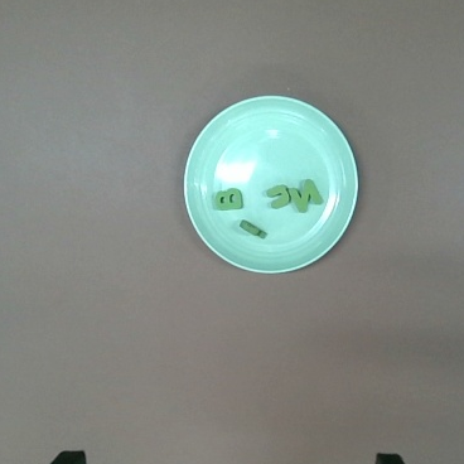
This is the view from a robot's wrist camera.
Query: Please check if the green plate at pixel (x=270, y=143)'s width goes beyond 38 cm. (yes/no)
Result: No.
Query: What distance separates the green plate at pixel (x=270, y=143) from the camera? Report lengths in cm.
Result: 57.2
